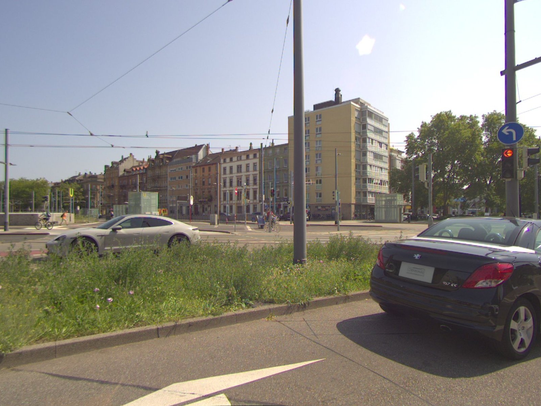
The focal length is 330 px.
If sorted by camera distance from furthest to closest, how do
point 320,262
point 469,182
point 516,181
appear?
point 469,182 → point 516,181 → point 320,262

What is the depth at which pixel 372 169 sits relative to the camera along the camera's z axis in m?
73.0

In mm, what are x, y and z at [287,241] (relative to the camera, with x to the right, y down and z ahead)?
(461, 984, 8913)

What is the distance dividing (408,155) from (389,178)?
571 cm

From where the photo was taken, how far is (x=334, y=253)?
342 inches

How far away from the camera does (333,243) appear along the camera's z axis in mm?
8963

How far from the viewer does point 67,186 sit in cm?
4198

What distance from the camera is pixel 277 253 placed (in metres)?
7.42

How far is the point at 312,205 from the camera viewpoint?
2865 inches

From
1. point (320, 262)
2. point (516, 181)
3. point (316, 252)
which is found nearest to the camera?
point (320, 262)

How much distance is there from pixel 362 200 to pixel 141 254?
6827 centimetres

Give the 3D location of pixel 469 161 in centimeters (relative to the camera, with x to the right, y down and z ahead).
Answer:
(3477, -688, 6000)

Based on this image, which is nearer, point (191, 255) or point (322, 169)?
point (191, 255)

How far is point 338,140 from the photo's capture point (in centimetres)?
6902

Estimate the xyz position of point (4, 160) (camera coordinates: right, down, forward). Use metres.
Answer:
(-19.27, -2.98, 23.24)

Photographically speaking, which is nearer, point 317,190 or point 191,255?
point 191,255

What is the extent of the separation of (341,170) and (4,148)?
185ft

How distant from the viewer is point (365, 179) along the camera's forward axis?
70.2m

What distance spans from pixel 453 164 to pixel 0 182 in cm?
7040

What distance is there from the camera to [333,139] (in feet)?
229

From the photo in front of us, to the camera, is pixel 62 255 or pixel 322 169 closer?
pixel 62 255

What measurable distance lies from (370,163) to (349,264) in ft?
225

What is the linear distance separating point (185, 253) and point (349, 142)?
211 feet
